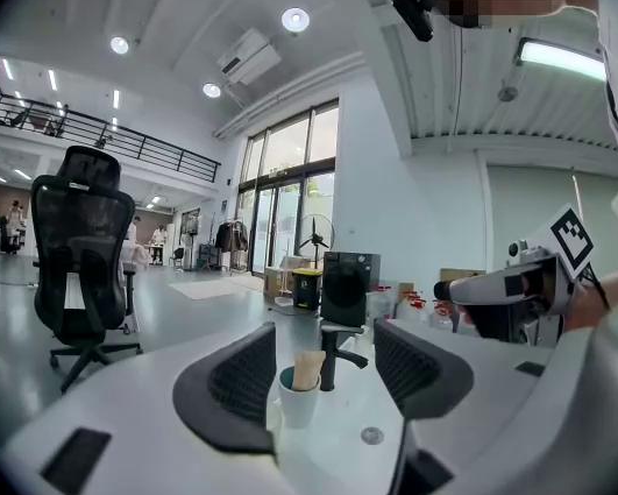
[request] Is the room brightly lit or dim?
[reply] The room is brightly lit, with ceiling lights on and daylight coming through the tall windows.
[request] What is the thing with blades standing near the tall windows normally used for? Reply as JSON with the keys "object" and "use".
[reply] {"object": "fan", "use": "moving air to cool people or a room"}
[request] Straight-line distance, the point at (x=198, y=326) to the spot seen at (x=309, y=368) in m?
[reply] 1.73 m.
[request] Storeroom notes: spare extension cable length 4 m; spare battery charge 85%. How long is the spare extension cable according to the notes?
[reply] The spare extension cable is 4 m long.
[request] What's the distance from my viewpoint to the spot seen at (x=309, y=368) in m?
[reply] 0.24 m.
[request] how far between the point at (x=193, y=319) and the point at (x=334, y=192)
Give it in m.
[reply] 2.67 m.
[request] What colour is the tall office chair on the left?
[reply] Black
